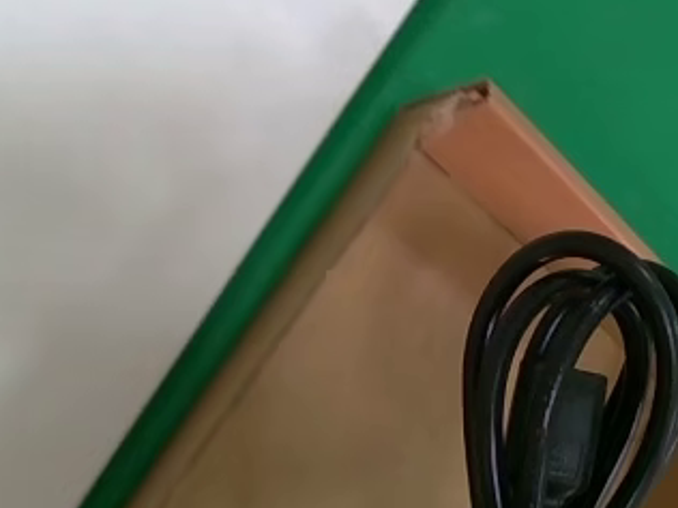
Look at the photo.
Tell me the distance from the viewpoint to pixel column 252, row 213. Approximately 0.262 m.
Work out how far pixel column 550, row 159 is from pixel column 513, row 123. Approximately 0.018 m.
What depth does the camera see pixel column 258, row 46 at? Approximately 0.263 m.
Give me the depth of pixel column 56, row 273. Approximately 0.236 m.
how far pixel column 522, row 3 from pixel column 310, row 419 Approximately 0.173 m.
